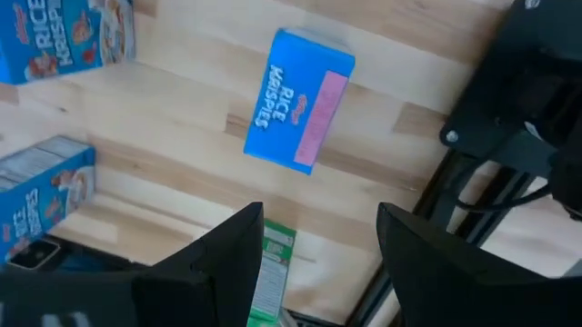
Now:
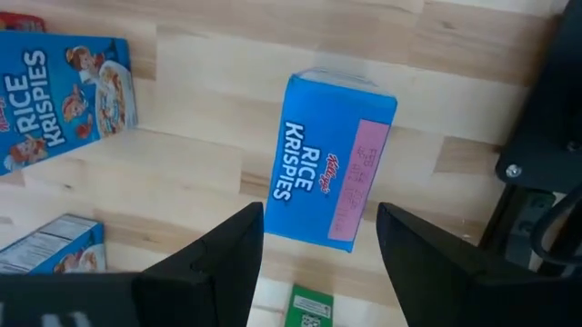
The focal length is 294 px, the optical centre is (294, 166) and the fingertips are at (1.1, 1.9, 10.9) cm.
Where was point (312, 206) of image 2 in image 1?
[283, 134]
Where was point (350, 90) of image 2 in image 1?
[323, 46]
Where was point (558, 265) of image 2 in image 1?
[479, 213]
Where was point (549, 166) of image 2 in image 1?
[480, 136]
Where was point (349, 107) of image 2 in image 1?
[319, 59]
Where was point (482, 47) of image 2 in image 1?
[444, 28]
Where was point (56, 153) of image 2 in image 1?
[65, 73]
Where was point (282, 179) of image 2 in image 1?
[263, 110]
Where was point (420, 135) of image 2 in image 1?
[383, 98]
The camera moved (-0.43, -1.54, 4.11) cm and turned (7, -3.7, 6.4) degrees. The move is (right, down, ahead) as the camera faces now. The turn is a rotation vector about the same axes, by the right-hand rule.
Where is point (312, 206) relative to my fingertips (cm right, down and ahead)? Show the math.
Same point in image 1: (283, 134)
Lens distortion: small
With the camera's turn undone = (283, 134) rotated by (-7, 3.7, -6.4) degrees = (301, 170)
Disparity in y = 170 - 206 = -36 px
Pixels from centre = 170 - 166 = 4 px
Depth = (focal length · move down - pixels from centre · move ahead) / disparity = (294 · (-1.54) - 4 · 4.11) / (-36) = (-452.76 - 16.44) / (-36) = -469.2 / (-36) = 13.0 cm
Right of the camera = (x - centre x) · depth / focal length = (312 - 294) · 13.0 / 294 = 0.8 cm
Down from the camera = (y - centre y) · depth / focal length = (206 - 166) · 13.0 / 294 = 1.8 cm
From the fingertips = (right, down, depth) - fingertips = (0.8, 1.8, 13.0) - (1.1, 1.9, 10.9) = (-0.3, -0.1, 2.1) cm
Between the fingers? no
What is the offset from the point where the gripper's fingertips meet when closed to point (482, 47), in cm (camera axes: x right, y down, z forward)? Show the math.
Same point in image 1: (444, 28)
Lens distortion: small
With the camera's turn undone = (444, 28) rotated by (-7, 3.7, -6.4) degrees = (446, 50)
Disparity in x = 446 - 482 = -36 px
Pixels from centre = 446 - 294 = 152 px
Depth = (focal length · move right - pixels from centre · move ahead) / disparity = (294 · (-0.43) - 152 · 4.11) / (-36) = (-126.42 - 624.72) / (-36) = -751.14 / (-36) = 20.9 cm
Right of the camera ≈ 13.5 cm
Down from the camera ≈ -8.6 cm
From the fingertips = (right, down, depth) - fingertips = (13.5, -8.6, 20.9) - (1.1, 1.9, 10.9) = (12.4, -10.5, 10.0) cm
Between the fingers? no
